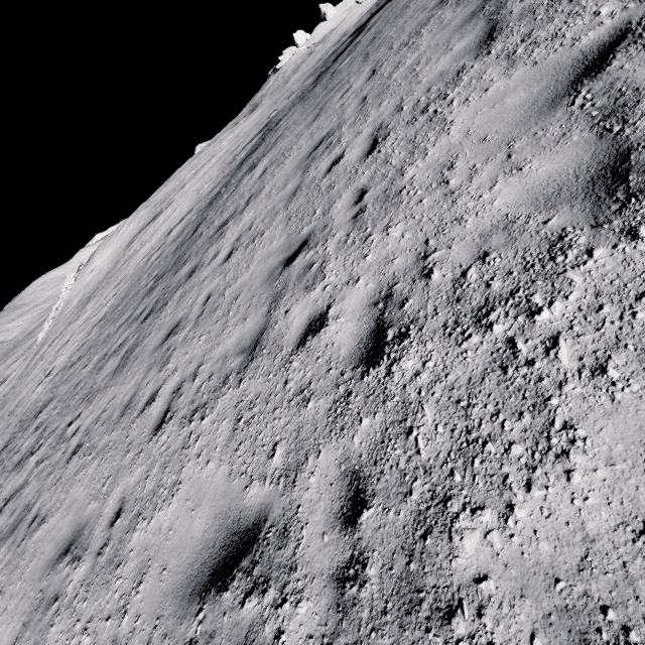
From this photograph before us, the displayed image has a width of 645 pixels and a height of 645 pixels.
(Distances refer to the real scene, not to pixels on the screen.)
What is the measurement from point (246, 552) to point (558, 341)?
9.82 ft

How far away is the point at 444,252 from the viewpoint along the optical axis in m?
3.17

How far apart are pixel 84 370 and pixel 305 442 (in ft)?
41.4

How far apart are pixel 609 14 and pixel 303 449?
553 centimetres

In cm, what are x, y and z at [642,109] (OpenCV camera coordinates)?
(257, -171, 259)

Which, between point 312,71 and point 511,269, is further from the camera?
point 312,71

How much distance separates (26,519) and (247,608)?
25.8 feet

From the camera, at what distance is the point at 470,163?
3.63 metres

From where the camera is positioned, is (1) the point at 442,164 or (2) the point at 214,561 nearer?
(2) the point at 214,561

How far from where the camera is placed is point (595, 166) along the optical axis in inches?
102

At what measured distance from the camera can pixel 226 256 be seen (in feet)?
26.3

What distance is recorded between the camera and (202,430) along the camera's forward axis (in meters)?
4.36

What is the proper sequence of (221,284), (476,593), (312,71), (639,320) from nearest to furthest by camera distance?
(476,593)
(639,320)
(221,284)
(312,71)

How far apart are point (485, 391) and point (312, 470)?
1.58m

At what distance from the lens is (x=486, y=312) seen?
254cm

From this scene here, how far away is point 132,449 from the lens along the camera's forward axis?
18.0 ft

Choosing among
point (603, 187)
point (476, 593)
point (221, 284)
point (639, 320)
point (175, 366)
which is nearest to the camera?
point (476, 593)

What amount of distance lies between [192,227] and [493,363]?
13703mm

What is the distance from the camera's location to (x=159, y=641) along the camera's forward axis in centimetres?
292

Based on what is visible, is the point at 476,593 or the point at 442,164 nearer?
the point at 476,593

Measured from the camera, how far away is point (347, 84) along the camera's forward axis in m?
9.49

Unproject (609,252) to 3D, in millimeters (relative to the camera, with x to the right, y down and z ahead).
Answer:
(1943, -475, 2186)

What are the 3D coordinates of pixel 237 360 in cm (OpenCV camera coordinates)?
(-126, 56, 477)
